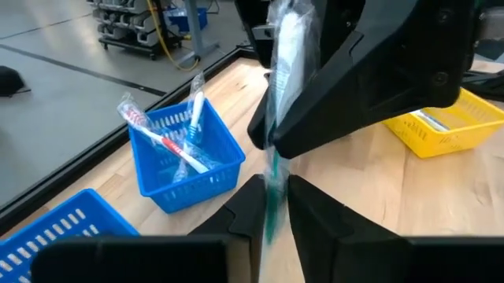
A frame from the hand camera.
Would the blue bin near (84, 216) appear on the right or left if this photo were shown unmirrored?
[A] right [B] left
[B]
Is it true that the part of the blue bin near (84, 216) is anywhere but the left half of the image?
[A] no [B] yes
[A]
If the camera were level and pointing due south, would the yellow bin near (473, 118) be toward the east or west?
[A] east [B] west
[B]
